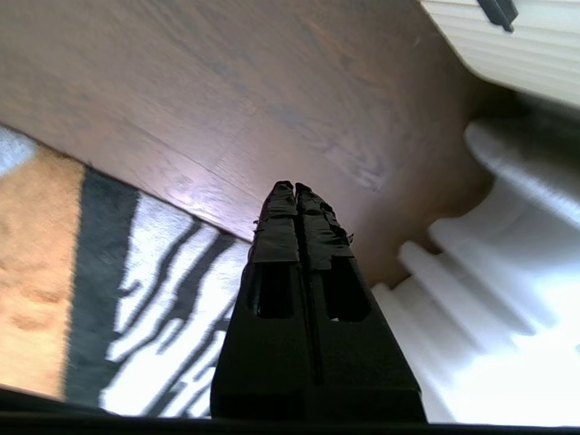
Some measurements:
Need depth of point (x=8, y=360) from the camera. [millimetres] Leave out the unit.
650
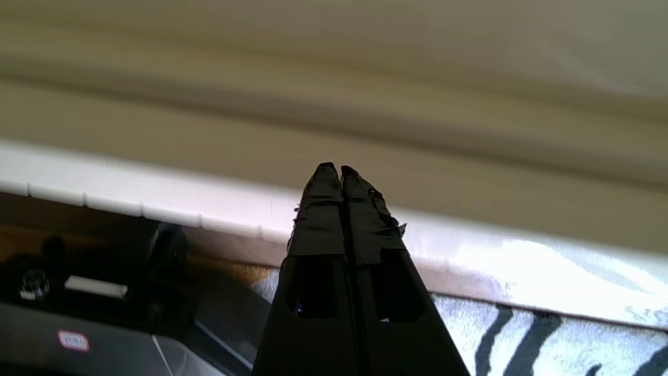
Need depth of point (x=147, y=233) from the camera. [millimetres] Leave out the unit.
567
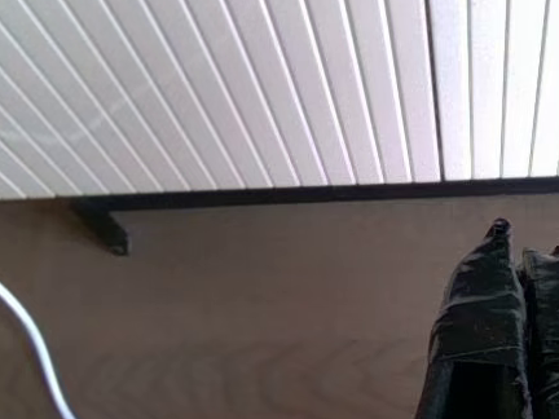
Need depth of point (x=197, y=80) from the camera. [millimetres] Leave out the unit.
545
